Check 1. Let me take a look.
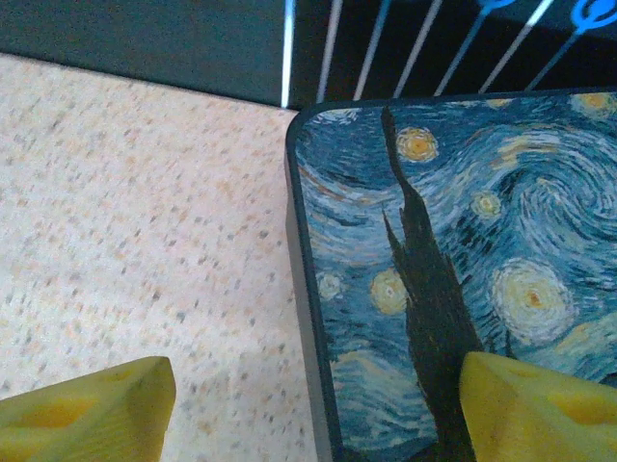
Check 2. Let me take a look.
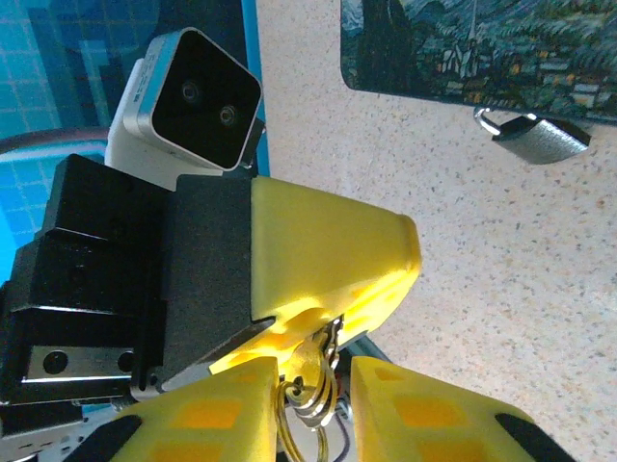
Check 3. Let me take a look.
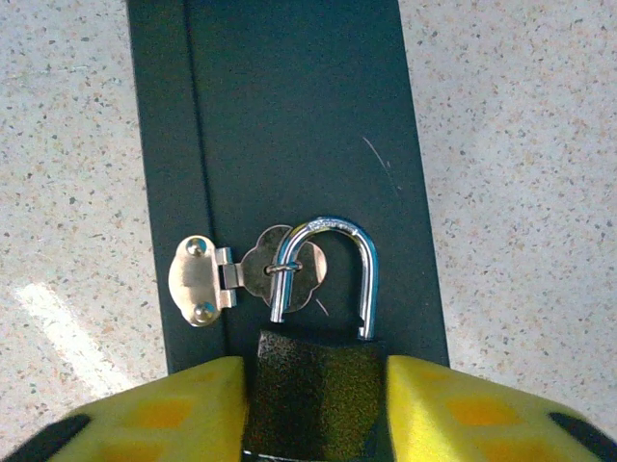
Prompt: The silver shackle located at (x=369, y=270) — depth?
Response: About 99 mm.

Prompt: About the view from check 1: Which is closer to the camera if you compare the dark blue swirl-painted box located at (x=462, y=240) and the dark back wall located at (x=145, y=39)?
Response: The dark blue swirl-painted box is nearer.

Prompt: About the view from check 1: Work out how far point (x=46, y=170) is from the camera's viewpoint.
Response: Maybe 180 mm.

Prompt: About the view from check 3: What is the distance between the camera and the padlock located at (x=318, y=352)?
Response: About 89 mm.

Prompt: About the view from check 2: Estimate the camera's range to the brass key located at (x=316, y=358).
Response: It's about 99 mm away.

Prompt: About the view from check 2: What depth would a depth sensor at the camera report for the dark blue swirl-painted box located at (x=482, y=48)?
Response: Its depth is about 135 mm.

